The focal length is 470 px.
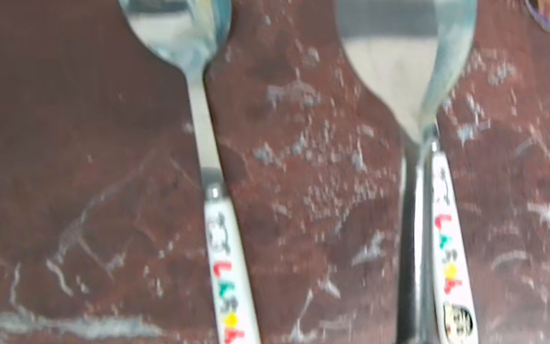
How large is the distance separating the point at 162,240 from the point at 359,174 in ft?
0.26

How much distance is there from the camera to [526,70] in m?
0.17

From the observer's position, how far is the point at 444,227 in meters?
0.17

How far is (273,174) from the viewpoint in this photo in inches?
7.64

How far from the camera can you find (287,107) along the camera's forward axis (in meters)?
0.19

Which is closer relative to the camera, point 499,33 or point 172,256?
point 499,33

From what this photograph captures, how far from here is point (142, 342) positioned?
8.18 inches

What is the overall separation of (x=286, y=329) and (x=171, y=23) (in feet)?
0.38

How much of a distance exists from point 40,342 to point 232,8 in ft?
0.46

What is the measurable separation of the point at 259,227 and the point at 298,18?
78mm

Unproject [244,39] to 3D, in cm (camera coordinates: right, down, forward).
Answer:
(-0.9, -4.7, 19.2)

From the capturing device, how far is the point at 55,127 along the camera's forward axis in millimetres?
205

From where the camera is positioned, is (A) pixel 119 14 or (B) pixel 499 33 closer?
(B) pixel 499 33

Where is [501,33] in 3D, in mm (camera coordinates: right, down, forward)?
(91, -53, 174)

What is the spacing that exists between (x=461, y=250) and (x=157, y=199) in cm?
12.0

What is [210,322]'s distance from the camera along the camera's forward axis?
203mm

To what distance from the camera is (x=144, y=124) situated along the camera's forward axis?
200mm

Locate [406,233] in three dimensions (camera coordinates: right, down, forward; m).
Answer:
(0.023, 0.010, 0.078)

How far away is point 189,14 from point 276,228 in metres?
0.08

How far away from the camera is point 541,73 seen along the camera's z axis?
17.2 centimetres

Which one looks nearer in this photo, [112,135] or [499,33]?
[499,33]
